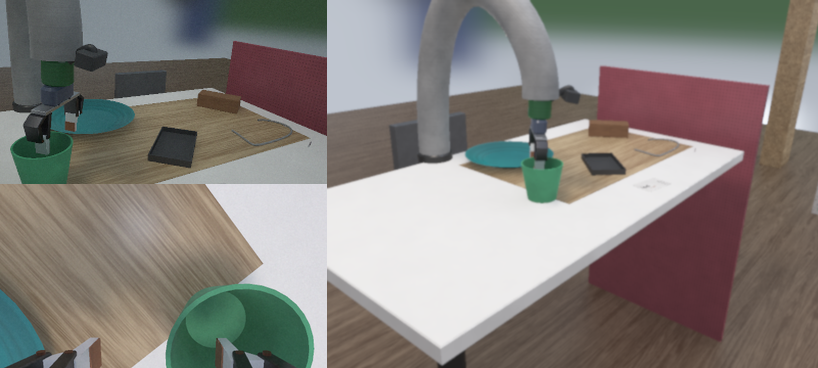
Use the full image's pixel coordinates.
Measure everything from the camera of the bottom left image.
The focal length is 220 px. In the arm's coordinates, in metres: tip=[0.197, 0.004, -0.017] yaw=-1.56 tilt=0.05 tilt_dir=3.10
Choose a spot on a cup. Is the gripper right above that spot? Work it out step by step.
Cup: pixel (241, 327)
Spot straight below the gripper: (162, 324)
Error right in the picture ≈ 0.075 m
Error up in the picture ≈ -0.002 m
Picture right, in the arm's axes = (cos(yaw), sin(yaw)) = (cos(-1.56), sin(-1.56)) = (0.011, -1.000)
Picture up, in the arm's axes = (-sin(yaw), cos(yaw)) = (1.000, 0.011)
Move = error right × picture right + error up × picture up = 0.075 × (0.011, -1.000) + (-0.002) × (1.000, 0.011) = (-0.001, -0.075) m
Goal = tip + move = (0.197, 0.004) + (-0.001, -0.075) = (0.196, -0.071) m
Length of the move = √((-0.001)² + (-0.075)²) = 0.075 m
Lined up (within 0.02 m)? 0.075 ≥ 0.02, so no
